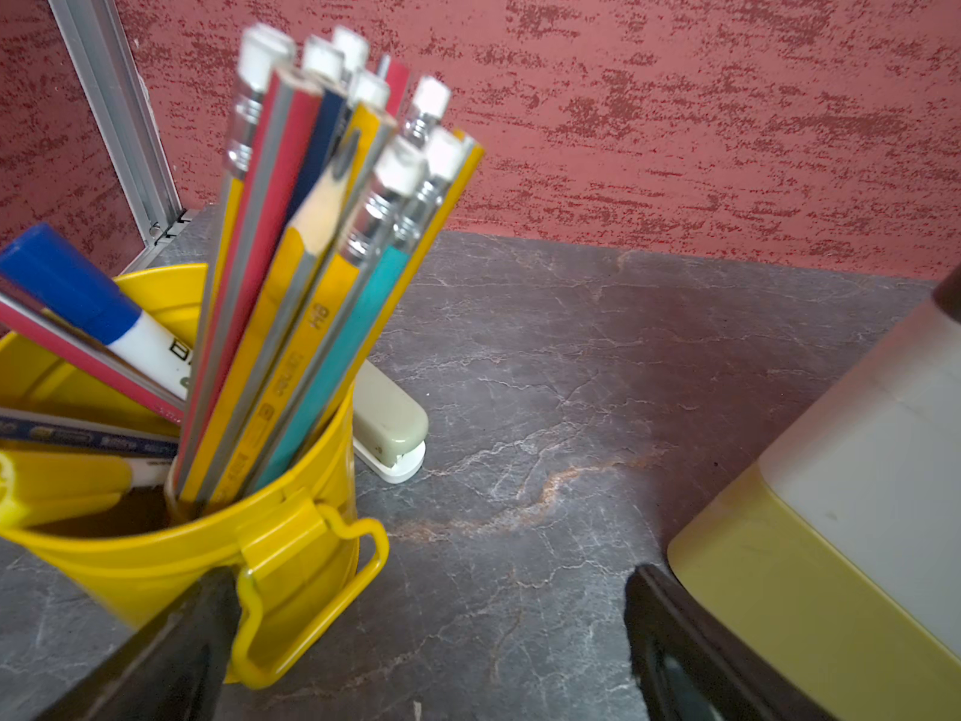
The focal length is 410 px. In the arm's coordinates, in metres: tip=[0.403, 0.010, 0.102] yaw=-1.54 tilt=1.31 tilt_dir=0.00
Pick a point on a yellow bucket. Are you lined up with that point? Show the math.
Yellow bucket: pixel (107, 550)
Spot straight below the gripper: (405, 687)
Error right in the image ≈ -0.063 m
Error up in the image ≈ -0.003 m
Image right, in the arm's axes = (cos(yaw), sin(yaw)) = (cos(-1.54), sin(-1.54)) = (0.031, -1.000)
Image up, in the arm's axes = (-sin(yaw), cos(yaw)) = (1.000, 0.031)
Move = error right × image right + error up × image up = -0.063 × (0.031, -1.000) + (-0.003) × (1.000, 0.031) = (-0.005, 0.063) m
New position = tip + move = (0.403, 0.010) + (-0.005, 0.063) = (0.398, 0.073) m
Distance to move = √((-0.005)² + 0.063²) = 0.063 m
Lined up (within 0.02 m)? 0.063 ≥ 0.02, so no
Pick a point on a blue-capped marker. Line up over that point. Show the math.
Blue-capped marker: pixel (68, 287)
Spot straight below the gripper: (405, 687)
Error right in the image ≈ -0.101 m
Error up in the image ≈ 0.056 m
Image right, in the arm's axes = (cos(yaw), sin(yaw)) = (cos(-1.54), sin(-1.54)) = (0.031, -1.000)
Image up, in the arm's axes = (-sin(yaw), cos(yaw)) = (1.000, 0.031)
Move = error right × image right + error up × image up = -0.101 × (0.031, -1.000) + 0.056 × (1.000, 0.031) = (0.053, 0.103) m
New position = tip + move = (0.403, 0.010) + (0.053, 0.103) = (0.456, 0.113) m
Distance to move = √(0.053² + 0.103²) = 0.116 m
Lined up before moving (within 0.02 m)? 0.116 ≥ 0.02, so no
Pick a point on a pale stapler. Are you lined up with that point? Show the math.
Pale stapler: pixel (391, 431)
Spot straight below the gripper: (405, 687)
Error right in the image ≈ -0.012 m
Error up in the image ≈ 0.085 m
Image right, in the arm's axes = (cos(yaw), sin(yaw)) = (cos(-1.54), sin(-1.54)) = (0.031, -1.000)
Image up, in the arm's axes = (-sin(yaw), cos(yaw)) = (1.000, 0.031)
Move = error right × image right + error up × image up = -0.012 × (0.031, -1.000) + 0.085 × (1.000, 0.031) = (0.085, 0.015) m
New position = tip + move = (0.403, 0.010) + (0.085, 0.015) = (0.488, 0.025) m
Distance to move = √(0.085² + 0.015²) = 0.086 m
Lined up (within 0.02 m)? 0.086 ≥ 0.02, so no
